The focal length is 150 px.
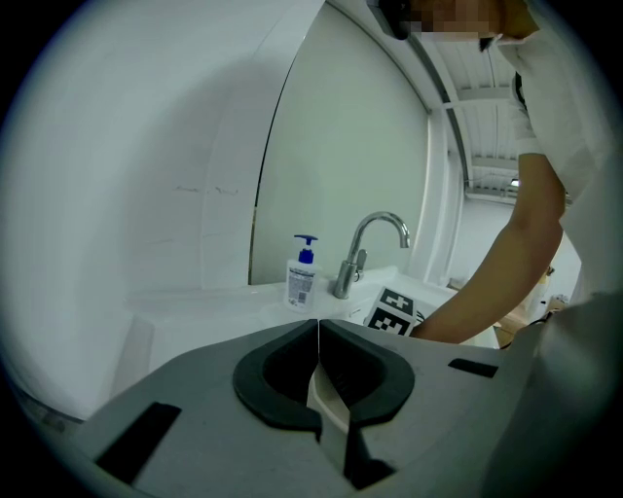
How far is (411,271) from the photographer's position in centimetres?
134.1

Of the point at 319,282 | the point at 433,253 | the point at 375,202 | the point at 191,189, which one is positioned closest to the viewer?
the point at 191,189

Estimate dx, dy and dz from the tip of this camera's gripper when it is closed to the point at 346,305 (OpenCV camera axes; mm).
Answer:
(79, 106, 274)

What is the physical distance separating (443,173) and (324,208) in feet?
4.786

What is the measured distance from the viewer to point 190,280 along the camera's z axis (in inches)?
9.40

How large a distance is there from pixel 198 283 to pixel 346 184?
617 millimetres

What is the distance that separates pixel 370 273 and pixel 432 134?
5.731 ft

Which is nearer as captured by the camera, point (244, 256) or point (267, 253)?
point (244, 256)

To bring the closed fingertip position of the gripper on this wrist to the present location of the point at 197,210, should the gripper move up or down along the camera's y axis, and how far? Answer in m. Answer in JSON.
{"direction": "up", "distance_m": 0.122}

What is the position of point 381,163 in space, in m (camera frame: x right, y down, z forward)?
(0.371, -0.470, 0.713)

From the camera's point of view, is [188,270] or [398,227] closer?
[188,270]

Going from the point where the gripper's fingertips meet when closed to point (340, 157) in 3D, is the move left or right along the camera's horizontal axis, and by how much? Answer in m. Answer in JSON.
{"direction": "right", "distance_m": 0.100}

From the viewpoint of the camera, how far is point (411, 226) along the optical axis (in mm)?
1132

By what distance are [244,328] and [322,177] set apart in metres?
0.533

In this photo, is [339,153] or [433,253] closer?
[339,153]

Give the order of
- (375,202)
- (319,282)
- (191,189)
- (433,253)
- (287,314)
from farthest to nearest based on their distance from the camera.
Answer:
1. (433,253)
2. (375,202)
3. (319,282)
4. (287,314)
5. (191,189)

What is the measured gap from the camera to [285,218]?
481 mm

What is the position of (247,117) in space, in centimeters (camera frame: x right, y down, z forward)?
(-13.4, -26.5, 22.3)

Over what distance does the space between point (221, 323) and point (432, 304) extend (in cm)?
71.7

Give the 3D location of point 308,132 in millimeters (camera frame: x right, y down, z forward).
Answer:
(-22, -412, 445)

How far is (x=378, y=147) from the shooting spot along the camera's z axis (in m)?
0.673

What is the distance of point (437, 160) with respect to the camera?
1.099m

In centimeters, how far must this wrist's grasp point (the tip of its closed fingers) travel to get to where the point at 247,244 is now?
24.3

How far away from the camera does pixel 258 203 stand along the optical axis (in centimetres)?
41.7

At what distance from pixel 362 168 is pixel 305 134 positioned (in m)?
0.328

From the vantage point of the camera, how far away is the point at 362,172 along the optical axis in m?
0.642

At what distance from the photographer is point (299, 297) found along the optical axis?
0.307 meters
